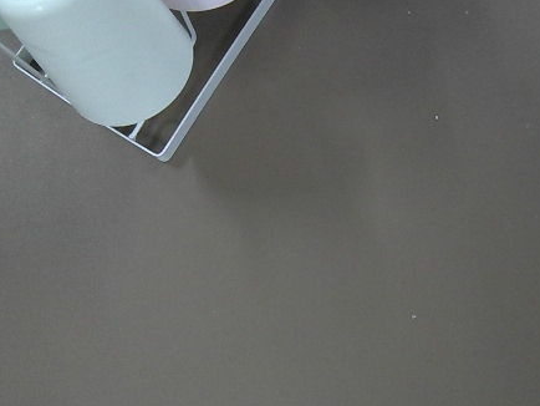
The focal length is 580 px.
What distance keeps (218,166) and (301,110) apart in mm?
69

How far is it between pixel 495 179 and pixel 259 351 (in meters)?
0.192

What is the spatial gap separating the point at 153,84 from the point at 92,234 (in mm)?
144

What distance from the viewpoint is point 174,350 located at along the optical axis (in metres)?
0.384

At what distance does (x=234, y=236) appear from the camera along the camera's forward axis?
39.3 centimetres

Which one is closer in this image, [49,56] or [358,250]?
[49,56]

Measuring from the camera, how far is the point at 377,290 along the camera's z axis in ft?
1.215

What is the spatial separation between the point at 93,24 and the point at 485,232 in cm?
25.7

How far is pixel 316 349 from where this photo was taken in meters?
0.369

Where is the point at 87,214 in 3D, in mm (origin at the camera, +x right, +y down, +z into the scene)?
(-125, 9, 412)

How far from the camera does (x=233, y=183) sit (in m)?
0.400

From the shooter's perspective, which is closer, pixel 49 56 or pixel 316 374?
pixel 49 56

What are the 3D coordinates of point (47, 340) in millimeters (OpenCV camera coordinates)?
(-149, 93, 399)

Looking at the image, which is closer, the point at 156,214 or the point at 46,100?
the point at 156,214

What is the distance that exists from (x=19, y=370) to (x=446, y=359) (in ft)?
0.931

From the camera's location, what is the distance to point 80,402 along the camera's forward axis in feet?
1.271

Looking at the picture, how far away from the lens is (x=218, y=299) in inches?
15.20

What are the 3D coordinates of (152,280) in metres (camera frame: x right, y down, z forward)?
(-0.079, 0.053, 0.396)

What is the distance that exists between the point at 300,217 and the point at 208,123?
9.2 centimetres

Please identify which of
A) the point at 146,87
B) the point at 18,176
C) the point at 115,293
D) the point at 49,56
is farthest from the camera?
the point at 18,176

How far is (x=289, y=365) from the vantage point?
0.370 m

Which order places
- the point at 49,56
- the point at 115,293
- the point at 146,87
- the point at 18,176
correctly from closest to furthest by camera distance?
the point at 49,56 < the point at 146,87 < the point at 115,293 < the point at 18,176

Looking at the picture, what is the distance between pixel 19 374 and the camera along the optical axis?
0.398m
